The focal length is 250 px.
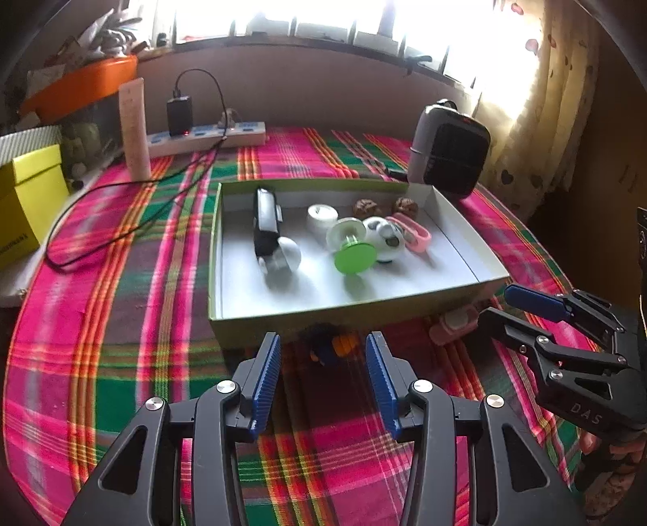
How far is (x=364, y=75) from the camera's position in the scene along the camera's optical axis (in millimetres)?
448

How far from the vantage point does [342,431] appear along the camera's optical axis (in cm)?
12.0

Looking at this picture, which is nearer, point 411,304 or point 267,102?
point 411,304

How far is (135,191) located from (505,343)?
399 mm

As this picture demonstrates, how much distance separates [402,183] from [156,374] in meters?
0.285

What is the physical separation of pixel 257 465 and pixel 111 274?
19.0 cm

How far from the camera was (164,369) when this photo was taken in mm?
124

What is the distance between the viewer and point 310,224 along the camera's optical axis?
21.6cm

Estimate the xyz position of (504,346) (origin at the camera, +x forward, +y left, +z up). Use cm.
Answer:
(17.1, -15.9, -6.3)

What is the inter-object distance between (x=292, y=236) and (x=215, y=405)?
16.7 centimetres

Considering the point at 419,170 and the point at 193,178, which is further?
the point at 419,170

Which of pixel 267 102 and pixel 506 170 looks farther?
pixel 506 170

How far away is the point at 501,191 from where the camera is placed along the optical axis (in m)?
0.635

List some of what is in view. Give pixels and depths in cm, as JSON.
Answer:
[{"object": "dark orange-marked toy", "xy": [329, 348], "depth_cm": 13.6}, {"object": "shallow box", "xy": [465, 227], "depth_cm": 22.7}]

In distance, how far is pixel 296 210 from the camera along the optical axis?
240 mm

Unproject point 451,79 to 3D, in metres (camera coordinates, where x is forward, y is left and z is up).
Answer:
(0.477, -0.367, 0.560)

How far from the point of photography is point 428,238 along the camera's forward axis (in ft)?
0.729

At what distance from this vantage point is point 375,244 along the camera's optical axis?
20.5 cm
